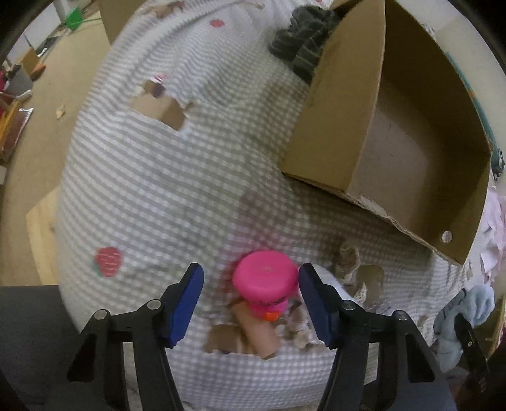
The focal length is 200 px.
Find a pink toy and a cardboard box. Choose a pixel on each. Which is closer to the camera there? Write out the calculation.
Pink toy: pixel (266, 277), depth ≈ 11.6 cm
Cardboard box: pixel (389, 133), depth ≈ 17.5 cm
Depths: 11.6 < 17.5
Answer: pink toy
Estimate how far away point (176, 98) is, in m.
0.138
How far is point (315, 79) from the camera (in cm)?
14.7
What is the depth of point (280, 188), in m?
0.150
